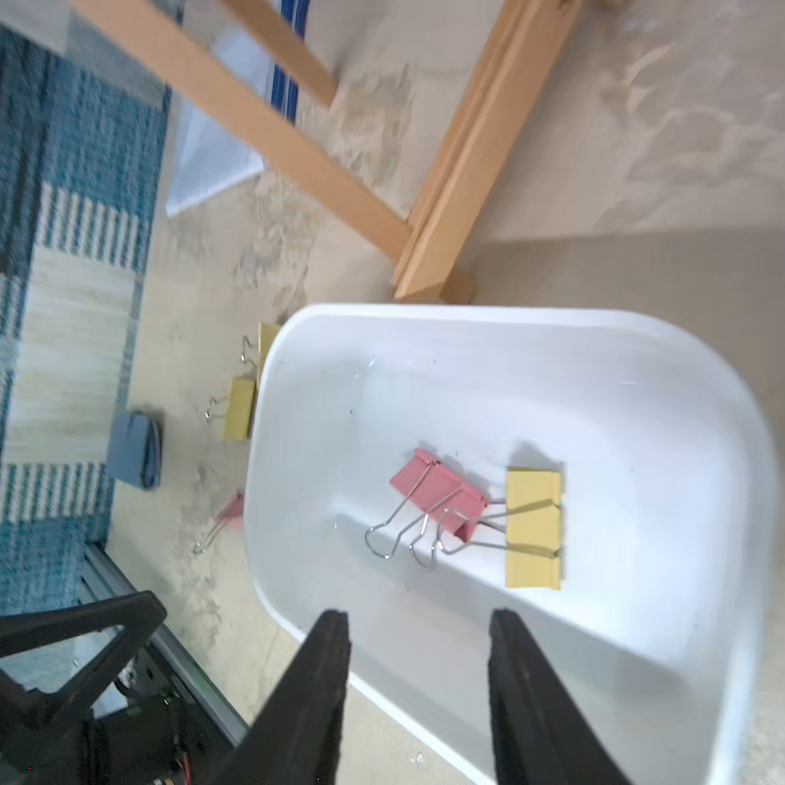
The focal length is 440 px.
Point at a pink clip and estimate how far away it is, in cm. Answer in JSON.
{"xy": [445, 492], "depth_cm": 24.5}
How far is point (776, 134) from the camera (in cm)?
17.5
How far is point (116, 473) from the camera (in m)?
0.536
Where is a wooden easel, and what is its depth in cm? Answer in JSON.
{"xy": [422, 241], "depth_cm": 20.5}
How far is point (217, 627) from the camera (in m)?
0.404
